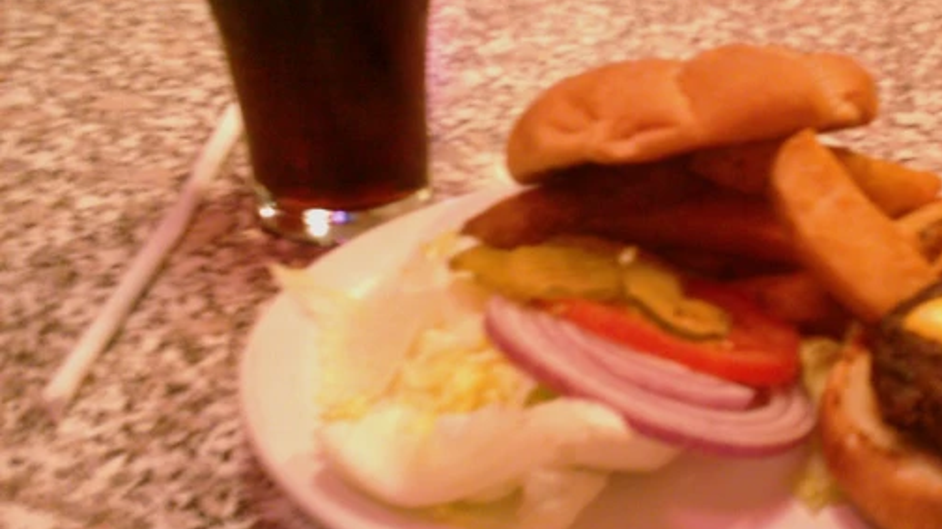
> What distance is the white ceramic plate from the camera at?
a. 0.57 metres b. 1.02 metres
a. 0.57 metres
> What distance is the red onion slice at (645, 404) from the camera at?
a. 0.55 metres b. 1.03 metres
a. 0.55 metres
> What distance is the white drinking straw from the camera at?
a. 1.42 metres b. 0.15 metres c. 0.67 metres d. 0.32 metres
c. 0.67 metres
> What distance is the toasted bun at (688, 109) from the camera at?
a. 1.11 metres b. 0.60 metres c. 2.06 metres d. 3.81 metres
b. 0.60 metres
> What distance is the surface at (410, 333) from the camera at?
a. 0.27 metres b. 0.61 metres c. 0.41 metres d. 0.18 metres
b. 0.61 metres
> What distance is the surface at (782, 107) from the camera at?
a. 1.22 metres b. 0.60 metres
b. 0.60 metres
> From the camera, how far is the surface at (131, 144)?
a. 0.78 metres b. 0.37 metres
a. 0.78 metres
